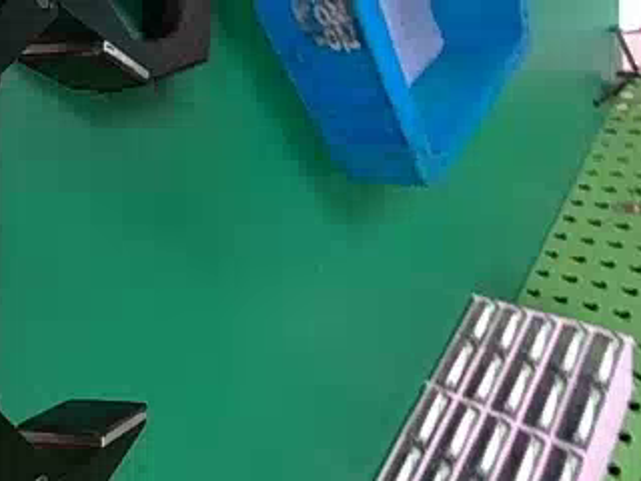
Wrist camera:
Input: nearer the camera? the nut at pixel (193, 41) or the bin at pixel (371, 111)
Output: The nut.
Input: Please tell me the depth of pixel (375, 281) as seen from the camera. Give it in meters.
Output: 0.493 meters.
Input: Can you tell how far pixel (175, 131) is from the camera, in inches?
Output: 12.1 inches.
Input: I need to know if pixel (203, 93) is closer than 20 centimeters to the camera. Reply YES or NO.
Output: NO.
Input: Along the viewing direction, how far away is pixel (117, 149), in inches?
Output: 11.2 inches.
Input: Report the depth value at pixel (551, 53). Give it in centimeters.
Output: 72.6 centimeters.
